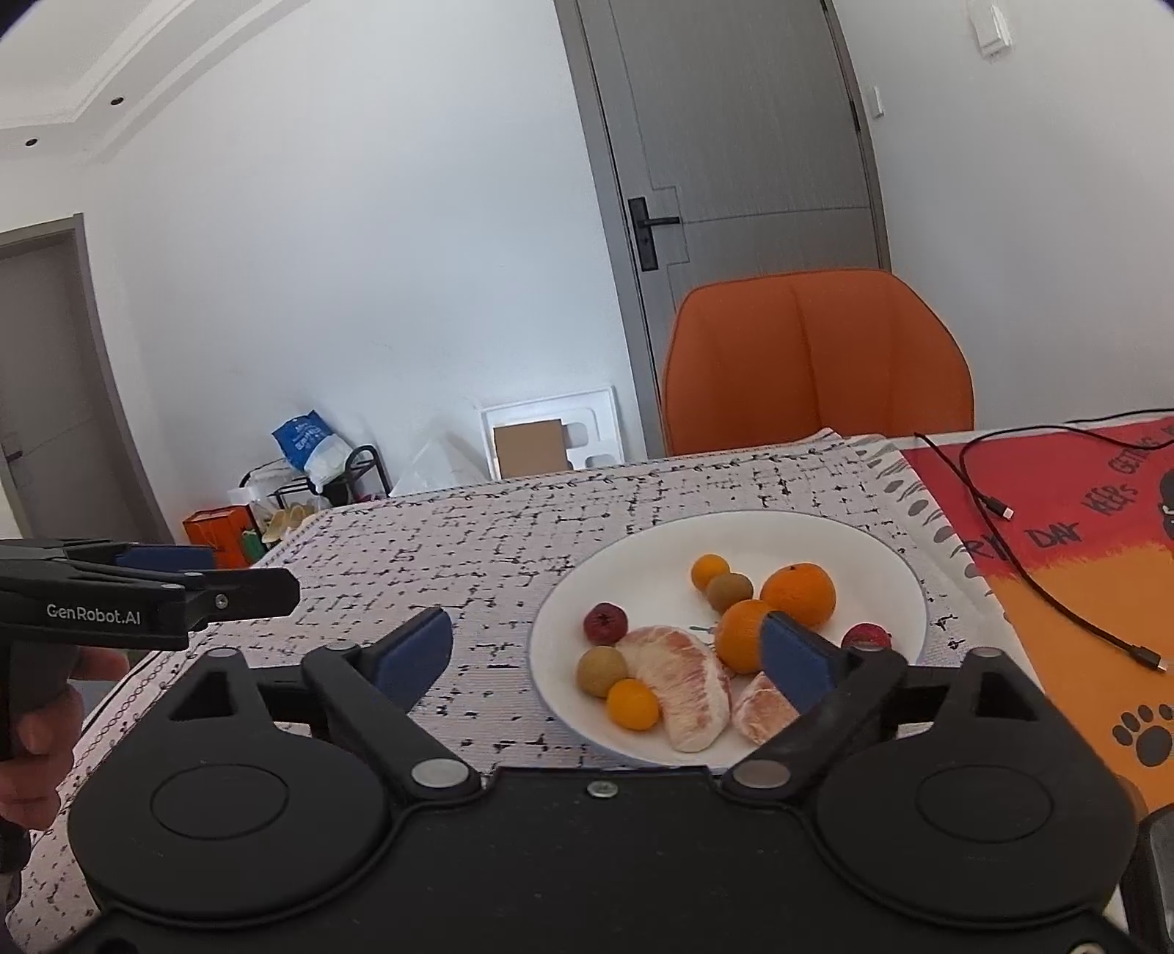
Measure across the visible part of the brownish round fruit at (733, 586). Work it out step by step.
Actual span ≈ 2.7 cm
Opposite edges: (708, 600), (749, 579)
Span in pixels = √((749 − 708)² + (600 − 579)²) = 46 px
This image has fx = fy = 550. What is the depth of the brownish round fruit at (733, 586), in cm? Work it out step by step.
Distance = focal length × actual span / span in pixels = 550 × 2.7 / 46 = 32.3 cm
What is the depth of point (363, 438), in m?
1.975
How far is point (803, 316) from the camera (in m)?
0.770
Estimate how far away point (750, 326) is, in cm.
75.7
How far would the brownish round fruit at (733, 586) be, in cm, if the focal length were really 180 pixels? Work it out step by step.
Distance = focal length × actual span / span in pixels = 180 × 2.7 / 46 = 10.6 cm
